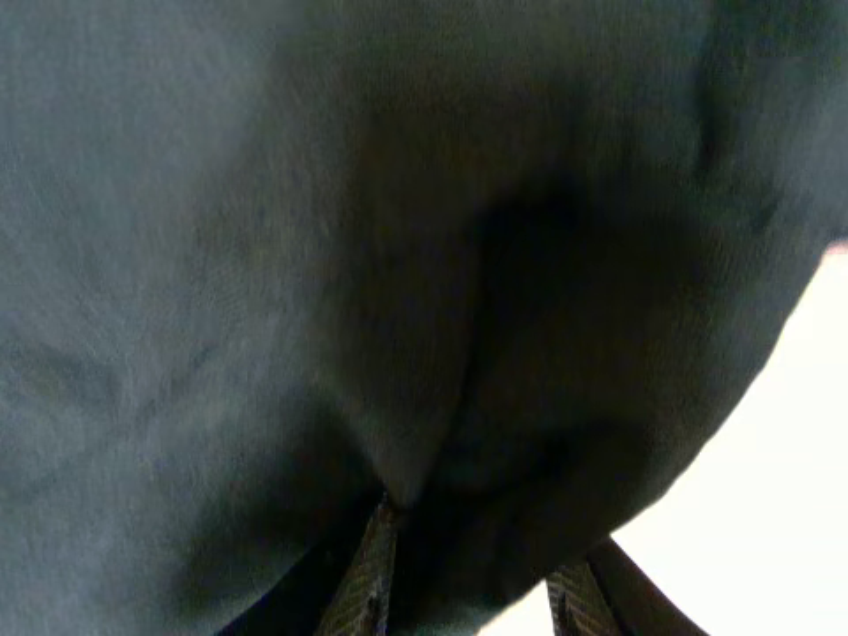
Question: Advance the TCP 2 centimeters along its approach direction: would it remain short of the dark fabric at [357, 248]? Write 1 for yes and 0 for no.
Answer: 0

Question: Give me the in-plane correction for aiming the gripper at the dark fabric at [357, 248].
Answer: left by 1.6 centimeters, up by 4.5 centimeters

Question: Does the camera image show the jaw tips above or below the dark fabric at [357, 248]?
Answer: below

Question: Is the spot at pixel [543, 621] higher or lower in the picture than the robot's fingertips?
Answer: lower

